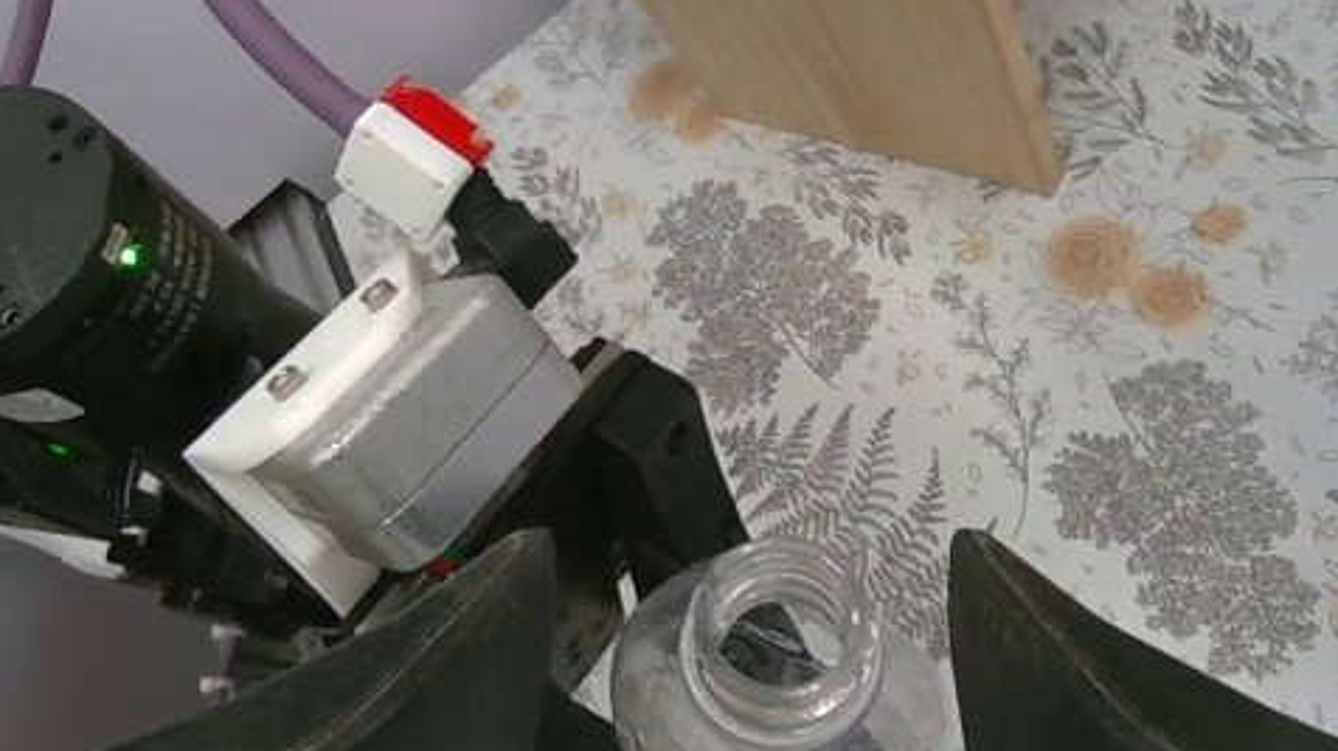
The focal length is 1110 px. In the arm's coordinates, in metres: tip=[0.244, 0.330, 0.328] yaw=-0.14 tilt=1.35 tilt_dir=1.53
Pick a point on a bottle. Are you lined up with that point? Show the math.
Bottle: at (780, 721)
Going straight down, the gripper lands at: (834, 613)
Offset right in the picture ≈ -0.008 m
Offset up in the picture ≈ -0.017 m
Picture right, in the arm's axes = (cos(yaw), sin(yaw)) = (cos(-0.14), sin(-0.14)) = (0.990, -0.140)
Picture up, in the arm's axes = (-sin(yaw), cos(yaw)) = (0.140, 0.990)
Move = offset right · picture right + offset up · picture up = -0.008 · (0.990, -0.140) + (-0.017) · (0.140, 0.990) = (-0.010, -0.016) m
Target = tip + move = (0.244, 0.330) + (-0.010, -0.016) = (0.234, 0.314) m
Length of the move = √((-0.010)² + (-0.016)²) = 0.019 m
Lined up (within 0.02 m)? 0.019 < 0.02, so yes
